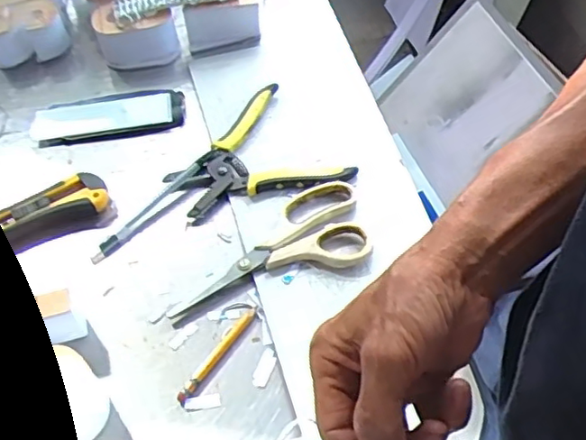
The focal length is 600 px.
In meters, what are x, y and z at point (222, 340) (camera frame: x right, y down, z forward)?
(-0.055, 0.093, 0.469)

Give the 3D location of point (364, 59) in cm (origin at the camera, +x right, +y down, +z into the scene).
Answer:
(21.3, -47.6, 179.5)

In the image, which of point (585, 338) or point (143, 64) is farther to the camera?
point (143, 64)

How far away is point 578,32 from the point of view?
1.32m

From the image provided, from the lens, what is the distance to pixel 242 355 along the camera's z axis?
463 millimetres

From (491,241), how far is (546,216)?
0.04m

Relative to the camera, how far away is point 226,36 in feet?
2.23

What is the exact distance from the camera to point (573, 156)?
0.32 m

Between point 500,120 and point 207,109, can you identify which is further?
point 500,120

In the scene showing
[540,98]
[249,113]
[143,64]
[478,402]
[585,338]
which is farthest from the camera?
[540,98]

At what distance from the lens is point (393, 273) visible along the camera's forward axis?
1.019 ft

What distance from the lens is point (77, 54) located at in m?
0.69

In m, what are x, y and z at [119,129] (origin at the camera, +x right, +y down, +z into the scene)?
(-0.176, -0.092, 0.613)

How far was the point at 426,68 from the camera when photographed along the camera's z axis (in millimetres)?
1561

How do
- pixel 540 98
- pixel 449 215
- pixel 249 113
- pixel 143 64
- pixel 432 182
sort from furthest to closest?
1. pixel 432 182
2. pixel 540 98
3. pixel 143 64
4. pixel 249 113
5. pixel 449 215

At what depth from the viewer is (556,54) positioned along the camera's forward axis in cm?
135.7

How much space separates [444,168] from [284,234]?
3.267 feet

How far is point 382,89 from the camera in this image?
1.69 metres

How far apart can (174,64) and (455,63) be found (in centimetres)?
99.9

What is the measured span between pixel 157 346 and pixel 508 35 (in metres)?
1.20

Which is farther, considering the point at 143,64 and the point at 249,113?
the point at 143,64

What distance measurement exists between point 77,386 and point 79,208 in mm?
161

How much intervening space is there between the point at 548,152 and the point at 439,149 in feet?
3.83
